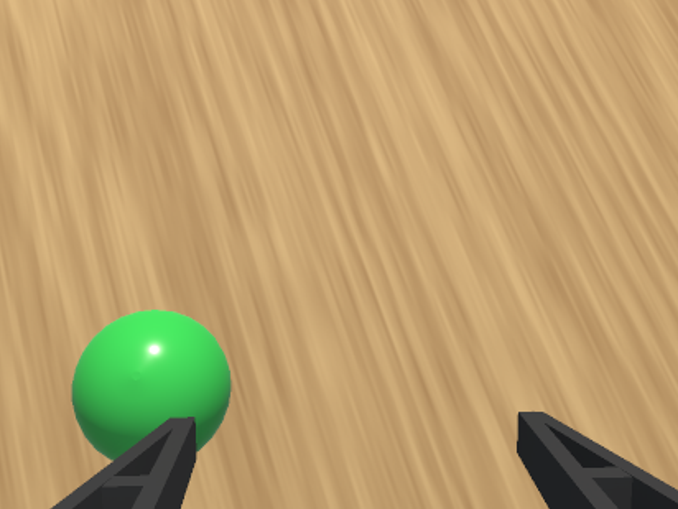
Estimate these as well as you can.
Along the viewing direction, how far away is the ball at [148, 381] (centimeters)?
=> 15.9
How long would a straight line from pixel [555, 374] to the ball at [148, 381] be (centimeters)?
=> 11.7
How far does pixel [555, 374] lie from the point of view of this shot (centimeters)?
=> 20.5
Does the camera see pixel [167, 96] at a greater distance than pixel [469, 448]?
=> Yes.
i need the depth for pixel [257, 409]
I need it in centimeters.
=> 19.7
